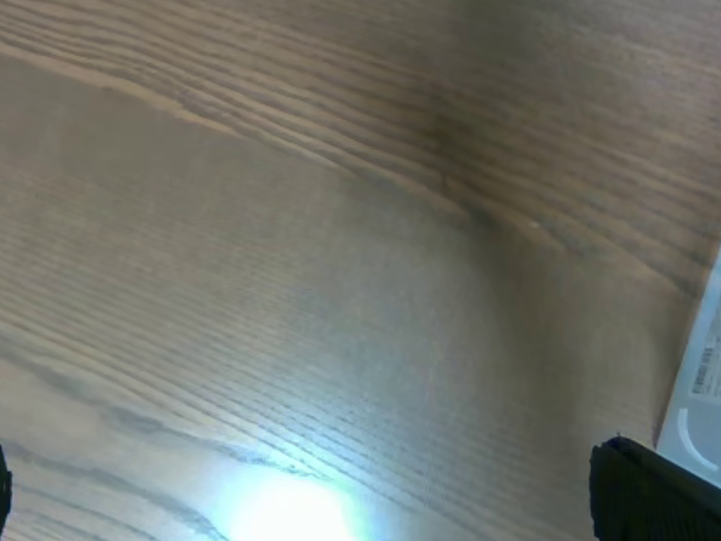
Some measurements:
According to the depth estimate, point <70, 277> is 0.360 metres from the camera.
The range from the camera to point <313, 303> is 0.357 metres.
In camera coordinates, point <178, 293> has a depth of 0.358 metres.
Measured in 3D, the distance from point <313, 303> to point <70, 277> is 0.163 metres.
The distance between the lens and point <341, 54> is 0.373 metres.
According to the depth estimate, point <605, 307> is 0.356 metres from the camera.
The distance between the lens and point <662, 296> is 0.356 metres.
